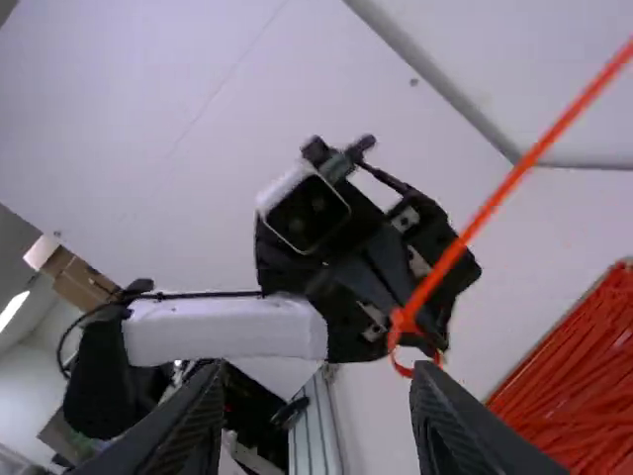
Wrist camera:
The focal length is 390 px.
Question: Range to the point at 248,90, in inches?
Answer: Depth: 31.3 inches.

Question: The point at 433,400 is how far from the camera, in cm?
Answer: The camera is 8.4 centimetres from the point at 433,400.

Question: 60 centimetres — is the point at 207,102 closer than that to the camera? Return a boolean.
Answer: False

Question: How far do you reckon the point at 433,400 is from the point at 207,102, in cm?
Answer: It comes to 81.7 centimetres.

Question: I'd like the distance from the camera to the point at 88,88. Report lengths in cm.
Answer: Looks like 77.0 centimetres.

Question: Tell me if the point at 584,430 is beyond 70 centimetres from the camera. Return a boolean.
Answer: False

